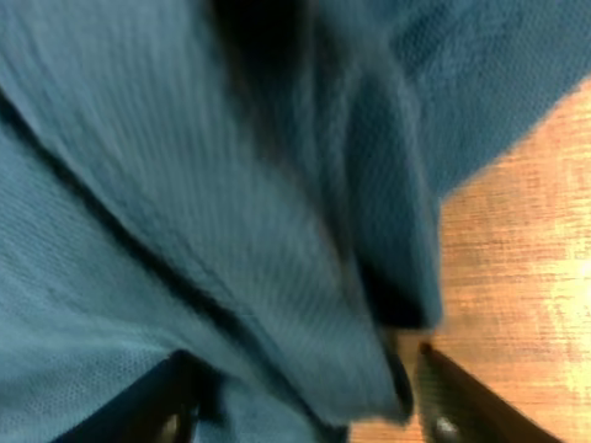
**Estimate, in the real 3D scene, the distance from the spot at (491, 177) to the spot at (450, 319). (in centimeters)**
3.4 cm

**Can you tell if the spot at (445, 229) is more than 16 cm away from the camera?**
no

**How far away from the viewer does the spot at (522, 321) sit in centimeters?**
8.6 cm

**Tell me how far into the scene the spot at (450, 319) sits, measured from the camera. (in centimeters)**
9.0 cm

